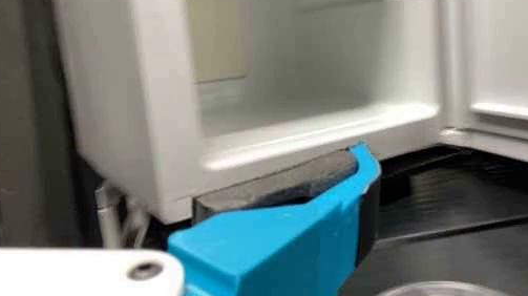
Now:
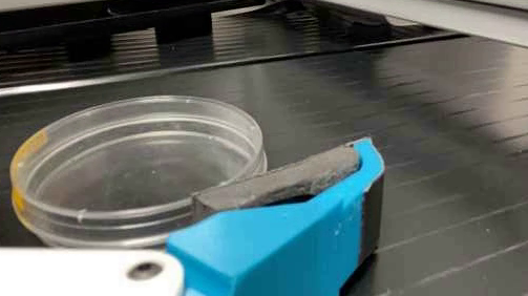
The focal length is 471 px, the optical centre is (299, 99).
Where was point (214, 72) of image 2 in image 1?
[442, 236]
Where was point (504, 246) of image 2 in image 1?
out of view
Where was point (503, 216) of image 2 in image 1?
out of view
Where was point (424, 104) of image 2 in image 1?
out of view
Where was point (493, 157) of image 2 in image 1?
out of view
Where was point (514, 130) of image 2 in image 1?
out of view
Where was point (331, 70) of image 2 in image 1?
out of view
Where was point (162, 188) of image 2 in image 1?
out of view
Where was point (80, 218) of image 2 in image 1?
out of view
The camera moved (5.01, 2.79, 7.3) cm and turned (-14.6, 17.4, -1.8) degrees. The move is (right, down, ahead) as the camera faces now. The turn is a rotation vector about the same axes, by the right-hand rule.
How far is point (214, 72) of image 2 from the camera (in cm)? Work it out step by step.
In image 1: (442, 236)
Lens distortion: small
With the camera's turn undone = (442, 236) rotated by (14.6, -17.4, 1.8) degrees = (289, 110)
Disparity in x = 289 − 214 = 75 px
Pixels from centre = 289 − 299 = -10 px
Depth = (focal length × move right − pixels from centre × move ahead) ÷ disparity = (471 × 5.01 − (-10) × 7.3) ÷ 75 = (2359.71 − (-73)) ÷ 75 = 2432.71 ÷ 75 = 32.4 cm
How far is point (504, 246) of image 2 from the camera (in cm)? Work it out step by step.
In image 1: out of view, so can't triangulate
Depth by eye ≈ 16.3 cm
